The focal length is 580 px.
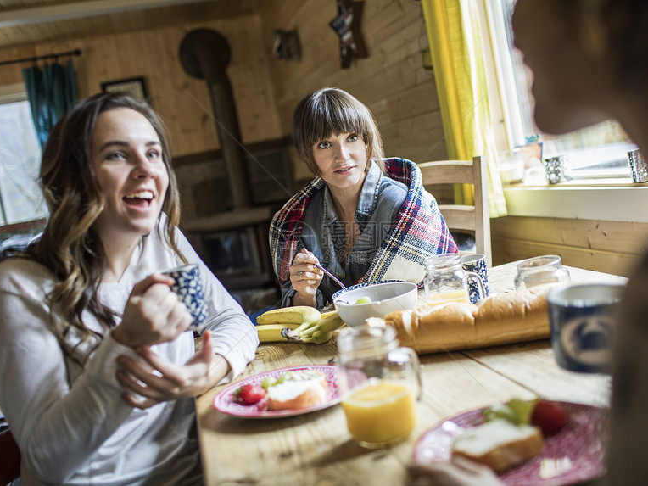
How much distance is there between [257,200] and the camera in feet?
17.9

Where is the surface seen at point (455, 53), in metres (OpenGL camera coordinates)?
(0.49, 0.70, -2.12)

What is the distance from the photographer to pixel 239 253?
4.49 metres

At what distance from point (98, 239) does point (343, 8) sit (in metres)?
2.68

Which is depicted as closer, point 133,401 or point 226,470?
point 226,470

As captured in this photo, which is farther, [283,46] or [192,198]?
[192,198]

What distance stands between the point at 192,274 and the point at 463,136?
1.68m

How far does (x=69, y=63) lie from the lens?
490cm

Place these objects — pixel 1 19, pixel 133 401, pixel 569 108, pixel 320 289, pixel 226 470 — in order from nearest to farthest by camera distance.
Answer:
pixel 569 108 → pixel 226 470 → pixel 133 401 → pixel 320 289 → pixel 1 19

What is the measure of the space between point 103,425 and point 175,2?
4079 mm

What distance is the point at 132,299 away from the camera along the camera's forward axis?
71 cm

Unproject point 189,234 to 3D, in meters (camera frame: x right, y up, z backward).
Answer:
(-1.05, 0.07, -4.54)

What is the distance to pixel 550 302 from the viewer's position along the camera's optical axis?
58cm

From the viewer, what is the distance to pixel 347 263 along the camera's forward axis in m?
1.58

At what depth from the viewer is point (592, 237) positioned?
6.17ft

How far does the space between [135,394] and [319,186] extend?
103 cm

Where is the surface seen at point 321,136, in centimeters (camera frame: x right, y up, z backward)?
(-1, 29, -155)

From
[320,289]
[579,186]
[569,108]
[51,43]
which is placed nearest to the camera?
[569,108]

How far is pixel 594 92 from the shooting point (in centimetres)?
46

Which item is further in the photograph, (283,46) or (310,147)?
(283,46)

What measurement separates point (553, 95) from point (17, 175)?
18.5ft

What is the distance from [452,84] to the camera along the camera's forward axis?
2.17 m

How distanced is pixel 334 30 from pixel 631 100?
129 inches
